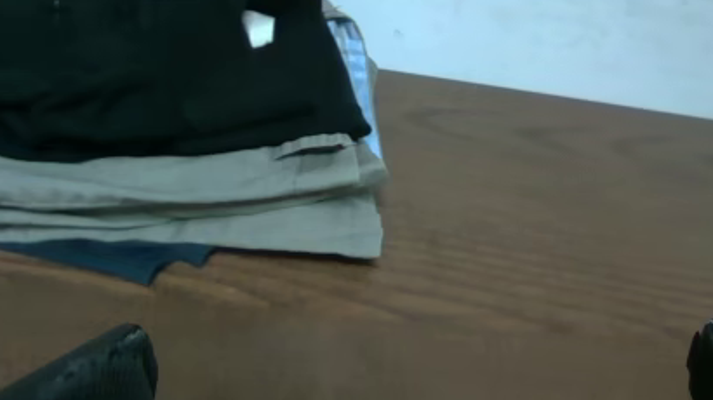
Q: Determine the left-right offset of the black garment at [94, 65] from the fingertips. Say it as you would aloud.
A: One hundred eighty-six millimetres left.
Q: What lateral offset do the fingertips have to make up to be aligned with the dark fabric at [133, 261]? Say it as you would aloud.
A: One hundred sixty-three millimetres left.
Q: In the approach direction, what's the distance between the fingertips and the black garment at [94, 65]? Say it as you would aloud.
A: Two hundred thirty-five millimetres.
